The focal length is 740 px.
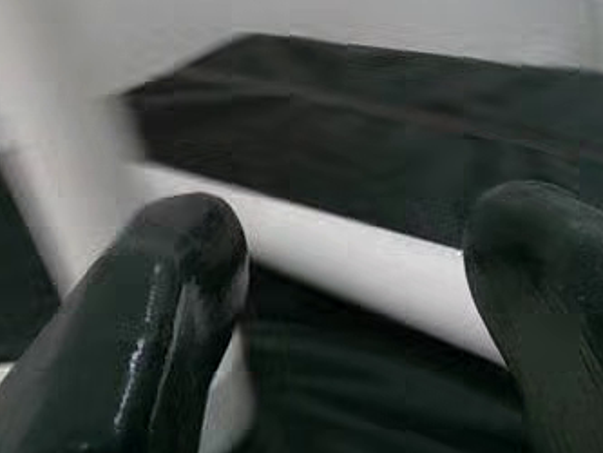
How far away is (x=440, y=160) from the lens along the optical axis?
0.431 m

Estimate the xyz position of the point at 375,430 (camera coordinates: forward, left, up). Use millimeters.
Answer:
(275, -27, -74)

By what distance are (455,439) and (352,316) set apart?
0.078m

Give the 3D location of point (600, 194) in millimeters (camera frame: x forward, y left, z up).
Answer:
(367, -149, 16)

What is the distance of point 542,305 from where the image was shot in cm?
8.0

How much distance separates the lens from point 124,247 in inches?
3.09

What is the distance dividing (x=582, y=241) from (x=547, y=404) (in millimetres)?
19

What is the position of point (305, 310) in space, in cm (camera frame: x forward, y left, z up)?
(33.5, -0.2, -3.7)

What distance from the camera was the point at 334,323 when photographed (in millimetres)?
326

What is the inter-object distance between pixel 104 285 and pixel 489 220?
5.0 cm

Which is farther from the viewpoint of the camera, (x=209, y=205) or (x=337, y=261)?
(x=337, y=261)

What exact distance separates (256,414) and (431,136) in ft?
0.764

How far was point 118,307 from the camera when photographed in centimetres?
6.9

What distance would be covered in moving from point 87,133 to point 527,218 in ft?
0.608

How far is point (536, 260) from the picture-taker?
80 mm

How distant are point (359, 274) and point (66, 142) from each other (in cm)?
13.8

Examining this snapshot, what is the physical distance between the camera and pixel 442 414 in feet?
0.899

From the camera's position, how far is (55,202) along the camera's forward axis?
248 mm

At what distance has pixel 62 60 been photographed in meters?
0.228
